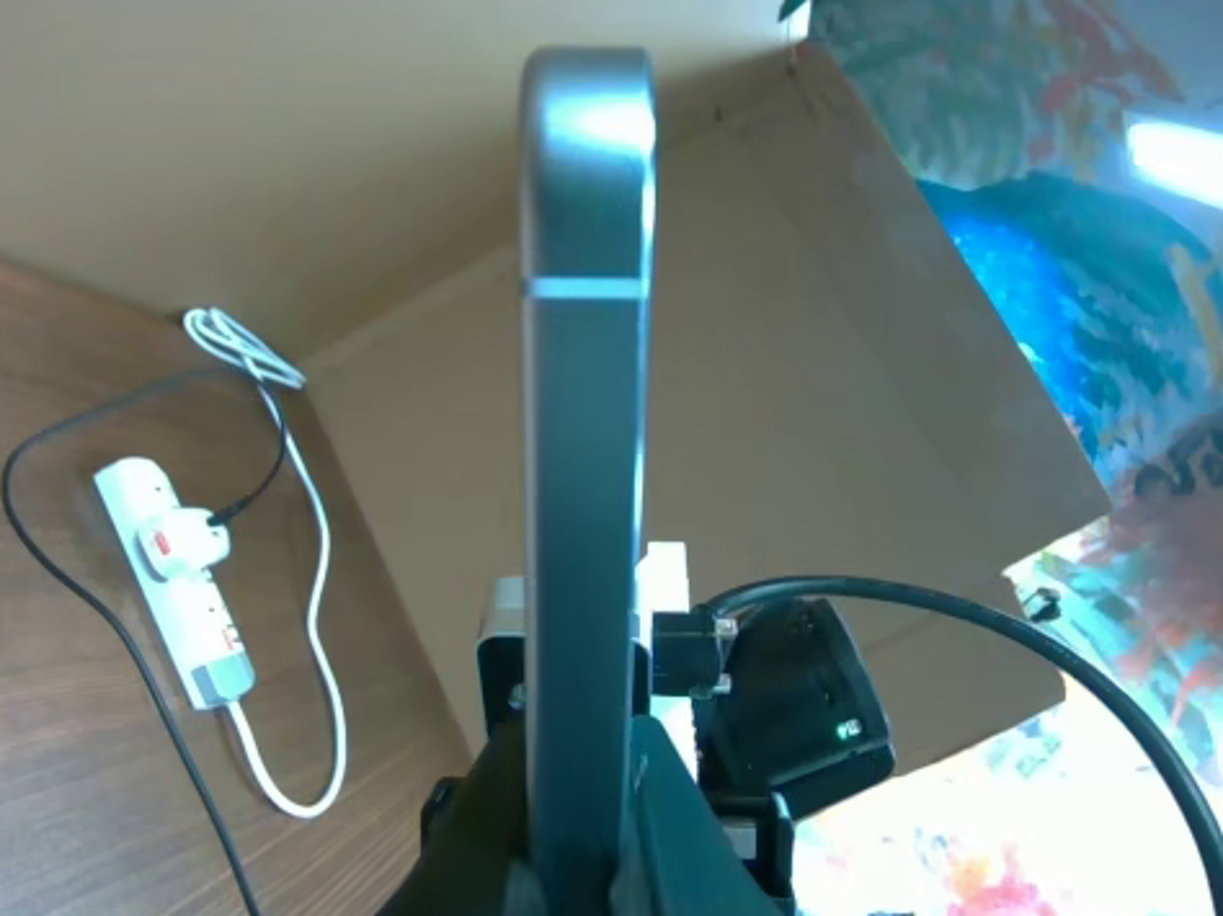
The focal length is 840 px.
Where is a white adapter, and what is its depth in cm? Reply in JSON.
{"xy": [174, 543], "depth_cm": 61.1}
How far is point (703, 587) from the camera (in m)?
0.963
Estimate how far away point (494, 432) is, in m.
1.030
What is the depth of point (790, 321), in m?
0.958
